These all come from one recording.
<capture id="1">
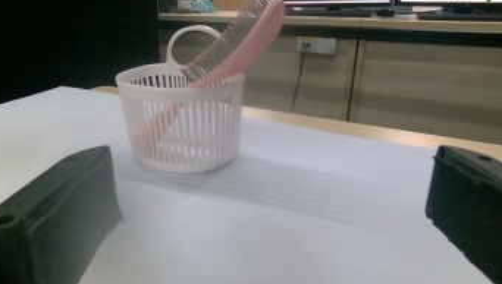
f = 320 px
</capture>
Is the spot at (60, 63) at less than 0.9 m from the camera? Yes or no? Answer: No.
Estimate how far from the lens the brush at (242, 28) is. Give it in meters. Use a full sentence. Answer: From the look of it, the brush at (242, 28) is 0.27 m from the camera.
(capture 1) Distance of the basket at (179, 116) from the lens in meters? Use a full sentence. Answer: The distance from the camera to the basket at (179, 116) is 0.30 m.
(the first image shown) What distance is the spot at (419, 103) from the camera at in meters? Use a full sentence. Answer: The range from the camera to the spot at (419, 103) is 1.38 m.
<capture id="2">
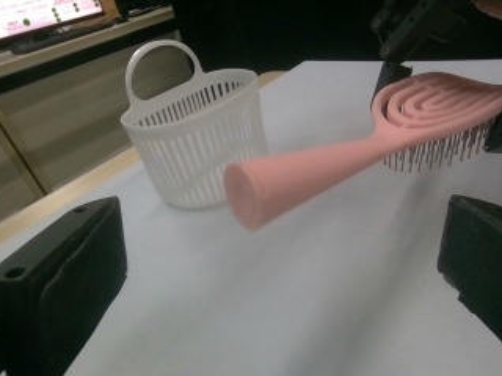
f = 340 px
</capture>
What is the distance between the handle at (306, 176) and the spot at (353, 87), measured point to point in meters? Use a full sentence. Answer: distance from the handle at (306, 176) to the spot at (353, 87) is roughly 0.40 m
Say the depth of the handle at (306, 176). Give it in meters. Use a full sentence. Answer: The handle at (306, 176) sits 0.15 m from the camera.
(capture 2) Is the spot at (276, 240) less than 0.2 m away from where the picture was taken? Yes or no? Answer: No.
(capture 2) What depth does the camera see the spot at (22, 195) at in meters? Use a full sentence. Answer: The depth of the spot at (22, 195) is 1.32 m.
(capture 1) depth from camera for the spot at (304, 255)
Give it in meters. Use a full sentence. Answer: From the look of it, the spot at (304, 255) is 0.23 m from the camera.
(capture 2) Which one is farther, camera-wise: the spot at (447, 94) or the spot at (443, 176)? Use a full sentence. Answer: Of the pair the spot at (447, 94) and the spot at (443, 176), the one farther out is the spot at (443, 176).
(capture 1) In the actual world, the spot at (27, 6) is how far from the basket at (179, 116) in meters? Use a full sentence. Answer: A string stretched from the spot at (27, 6) to the basket at (179, 116) would measure 1.48 m.
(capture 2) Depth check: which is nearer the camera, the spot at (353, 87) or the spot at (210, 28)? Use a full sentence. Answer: Out of the spot at (353, 87) and the spot at (210, 28), closest to the camera is the spot at (353, 87).
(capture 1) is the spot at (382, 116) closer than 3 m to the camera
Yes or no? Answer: Yes.
